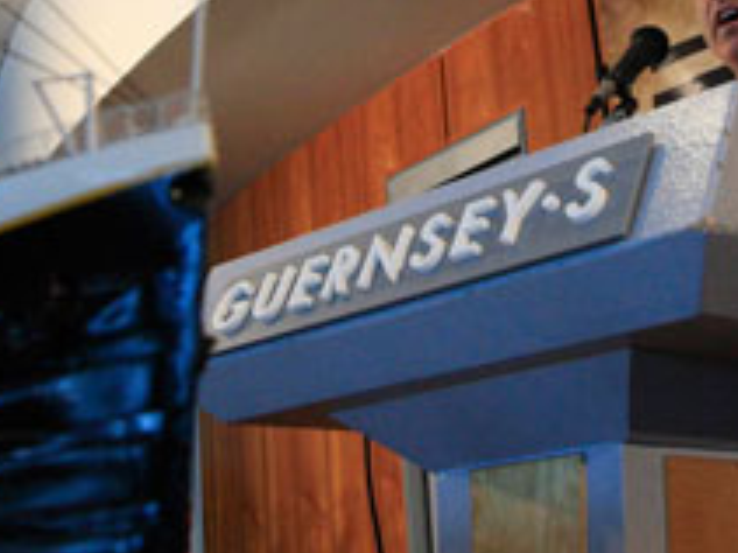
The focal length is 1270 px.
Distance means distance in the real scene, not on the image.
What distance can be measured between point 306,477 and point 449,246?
3335 mm

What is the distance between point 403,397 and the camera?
3.17 ft

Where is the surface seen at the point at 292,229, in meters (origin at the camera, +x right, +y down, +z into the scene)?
(-0.27, -0.16, 4.33)

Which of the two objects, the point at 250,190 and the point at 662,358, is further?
the point at 250,190

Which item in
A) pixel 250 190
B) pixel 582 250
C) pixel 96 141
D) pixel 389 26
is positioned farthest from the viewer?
pixel 250 190

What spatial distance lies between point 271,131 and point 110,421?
12.2 feet

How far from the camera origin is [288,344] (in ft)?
3.16

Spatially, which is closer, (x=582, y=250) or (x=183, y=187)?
(x=183, y=187)

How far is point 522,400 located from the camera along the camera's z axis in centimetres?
91

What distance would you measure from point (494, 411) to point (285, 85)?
3119 mm

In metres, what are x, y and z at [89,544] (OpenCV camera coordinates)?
(-0.14, 0.14, 0.63)

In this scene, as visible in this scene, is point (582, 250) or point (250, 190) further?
point (250, 190)

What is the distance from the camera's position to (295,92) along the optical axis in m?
4.01

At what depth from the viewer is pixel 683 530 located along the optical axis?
35.0 inches

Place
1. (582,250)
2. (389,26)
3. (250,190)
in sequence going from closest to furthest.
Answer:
(582,250) < (389,26) < (250,190)

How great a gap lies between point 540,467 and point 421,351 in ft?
0.43

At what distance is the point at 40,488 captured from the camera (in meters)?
0.63

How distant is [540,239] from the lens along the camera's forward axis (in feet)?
2.63

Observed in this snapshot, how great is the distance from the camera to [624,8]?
3.15 m

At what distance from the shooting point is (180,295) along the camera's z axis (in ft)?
2.10

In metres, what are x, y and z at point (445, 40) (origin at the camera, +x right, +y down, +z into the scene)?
(0.21, -0.68, 3.72)

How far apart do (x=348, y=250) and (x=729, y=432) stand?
0.29 m

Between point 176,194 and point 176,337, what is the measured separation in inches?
2.9
